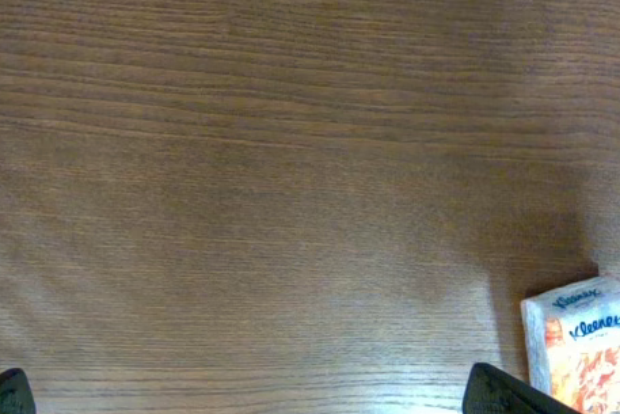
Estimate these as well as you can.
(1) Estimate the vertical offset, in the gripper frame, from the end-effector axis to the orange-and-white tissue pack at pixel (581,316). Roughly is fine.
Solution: Down: 7 centimetres.
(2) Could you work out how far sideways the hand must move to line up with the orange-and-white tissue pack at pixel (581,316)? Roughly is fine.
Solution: Right: 17 centimetres.
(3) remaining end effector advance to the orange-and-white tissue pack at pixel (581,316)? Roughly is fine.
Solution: 12 centimetres.
